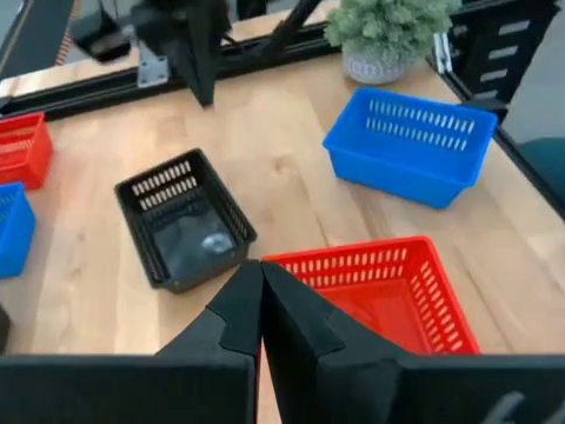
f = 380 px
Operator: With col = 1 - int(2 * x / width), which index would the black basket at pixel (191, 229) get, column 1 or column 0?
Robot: column 1
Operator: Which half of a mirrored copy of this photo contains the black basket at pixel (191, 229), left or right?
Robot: right
